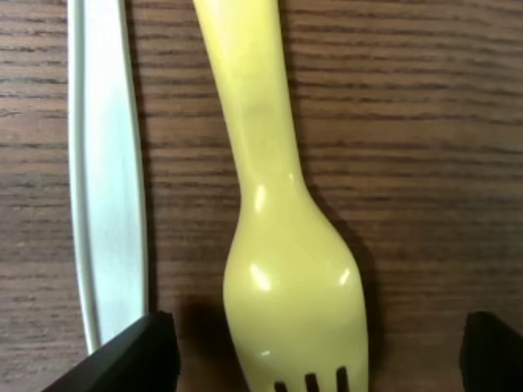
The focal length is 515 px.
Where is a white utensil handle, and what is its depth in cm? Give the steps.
Pixel: (105, 106)
Edge pixels: (68, 111), (134, 107)
Span in pixels = sqrt((134 - 68)**2 + (111 - 107)**2) = 66 px
Physical span ~ 1.2 cm
Depth = focal length * physical span / span in pixels = 515 * 1.2 / 66 = 9.4 cm
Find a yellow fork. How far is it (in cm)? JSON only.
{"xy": [264, 169], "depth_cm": 9.6}
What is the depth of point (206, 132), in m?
0.10
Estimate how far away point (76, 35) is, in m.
0.09
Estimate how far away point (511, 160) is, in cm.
11.0
